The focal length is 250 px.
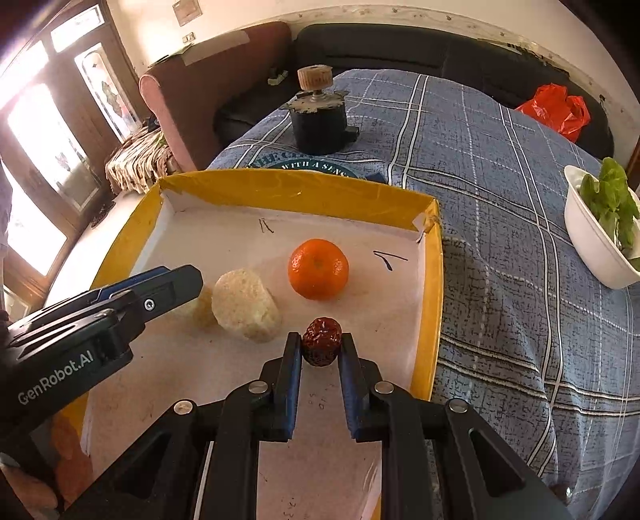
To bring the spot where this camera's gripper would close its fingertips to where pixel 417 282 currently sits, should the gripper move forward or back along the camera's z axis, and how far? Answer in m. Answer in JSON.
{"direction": "forward", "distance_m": 0.020}

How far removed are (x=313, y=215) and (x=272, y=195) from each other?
3.5 centimetres

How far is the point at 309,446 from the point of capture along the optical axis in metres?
0.11

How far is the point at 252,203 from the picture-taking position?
18.5 centimetres

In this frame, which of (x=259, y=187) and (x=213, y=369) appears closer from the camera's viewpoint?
(x=213, y=369)

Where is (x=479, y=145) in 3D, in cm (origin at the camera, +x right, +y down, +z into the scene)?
(19.5, -15.7, 21.5)

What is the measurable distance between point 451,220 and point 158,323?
238 mm

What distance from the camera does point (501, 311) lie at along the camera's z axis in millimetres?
118

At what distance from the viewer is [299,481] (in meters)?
0.10

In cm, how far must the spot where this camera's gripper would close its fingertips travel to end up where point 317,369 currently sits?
1.6

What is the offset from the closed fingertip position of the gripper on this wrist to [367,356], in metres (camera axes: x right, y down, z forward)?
(0.028, 0.009, 0.003)

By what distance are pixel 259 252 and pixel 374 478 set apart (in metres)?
0.17

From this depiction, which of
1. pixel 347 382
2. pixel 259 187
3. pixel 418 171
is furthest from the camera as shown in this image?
pixel 418 171

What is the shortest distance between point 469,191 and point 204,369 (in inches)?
9.95

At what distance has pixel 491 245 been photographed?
0.498ft

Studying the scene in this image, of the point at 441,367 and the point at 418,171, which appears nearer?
the point at 441,367

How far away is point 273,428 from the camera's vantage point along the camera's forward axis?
0.06m

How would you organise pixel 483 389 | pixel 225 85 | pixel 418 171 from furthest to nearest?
pixel 225 85 → pixel 418 171 → pixel 483 389

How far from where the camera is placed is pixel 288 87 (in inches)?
39.77

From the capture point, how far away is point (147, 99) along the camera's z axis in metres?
0.69

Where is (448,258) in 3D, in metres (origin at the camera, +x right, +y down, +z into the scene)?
(0.090, -0.012, 0.150)

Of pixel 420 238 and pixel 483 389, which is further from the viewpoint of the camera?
pixel 420 238

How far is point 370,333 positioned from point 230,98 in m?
1.31

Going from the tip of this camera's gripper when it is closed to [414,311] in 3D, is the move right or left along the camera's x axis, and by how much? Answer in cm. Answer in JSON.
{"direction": "right", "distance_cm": 5.9}

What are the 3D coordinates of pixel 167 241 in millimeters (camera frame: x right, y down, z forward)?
(-133, -31, 190)

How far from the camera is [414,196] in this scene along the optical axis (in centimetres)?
13.7

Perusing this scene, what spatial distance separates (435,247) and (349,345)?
69mm
